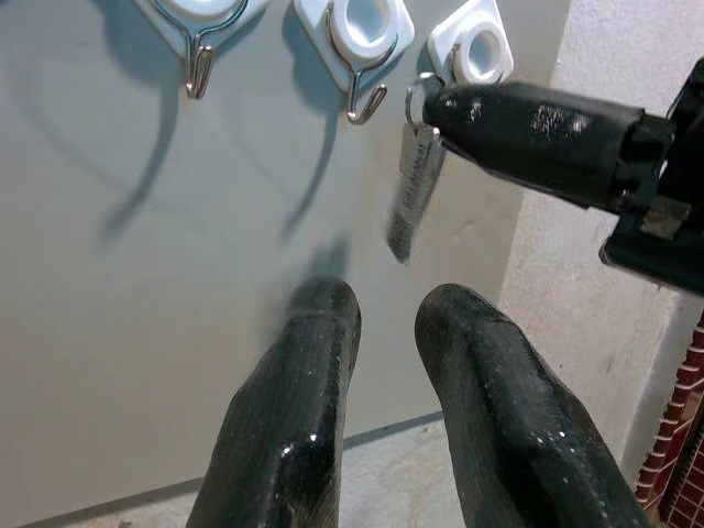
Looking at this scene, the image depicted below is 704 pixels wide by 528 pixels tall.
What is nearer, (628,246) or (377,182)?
(628,246)

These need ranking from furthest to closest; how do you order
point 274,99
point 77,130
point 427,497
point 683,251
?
point 427,497, point 274,99, point 77,130, point 683,251

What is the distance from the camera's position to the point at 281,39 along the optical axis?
0.541 feet

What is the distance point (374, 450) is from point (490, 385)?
23.0cm

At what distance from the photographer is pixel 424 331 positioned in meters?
0.097

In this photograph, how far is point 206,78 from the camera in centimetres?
15.6

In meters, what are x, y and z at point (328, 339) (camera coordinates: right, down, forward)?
(-0.005, 0.012, 0.072)

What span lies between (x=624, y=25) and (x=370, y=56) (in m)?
0.207

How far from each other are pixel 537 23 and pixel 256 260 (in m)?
0.193

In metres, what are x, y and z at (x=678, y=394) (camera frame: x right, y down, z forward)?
(0.323, 0.129, 0.449)

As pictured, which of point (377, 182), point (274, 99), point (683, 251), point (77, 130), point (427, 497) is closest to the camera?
point (683, 251)

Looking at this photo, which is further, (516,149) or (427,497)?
(427,497)

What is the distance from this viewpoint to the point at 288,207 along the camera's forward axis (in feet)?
0.627

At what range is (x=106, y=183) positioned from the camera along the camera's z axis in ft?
0.498

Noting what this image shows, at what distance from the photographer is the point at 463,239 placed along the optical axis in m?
0.253

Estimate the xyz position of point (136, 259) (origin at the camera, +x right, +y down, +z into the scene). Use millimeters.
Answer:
(-81, -3, 165)

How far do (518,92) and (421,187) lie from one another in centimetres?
4.3

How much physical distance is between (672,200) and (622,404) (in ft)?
1.358

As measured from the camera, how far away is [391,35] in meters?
0.177

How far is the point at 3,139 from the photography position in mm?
136

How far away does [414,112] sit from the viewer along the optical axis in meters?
0.165

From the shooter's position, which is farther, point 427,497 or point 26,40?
point 427,497

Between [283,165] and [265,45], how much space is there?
4.5cm
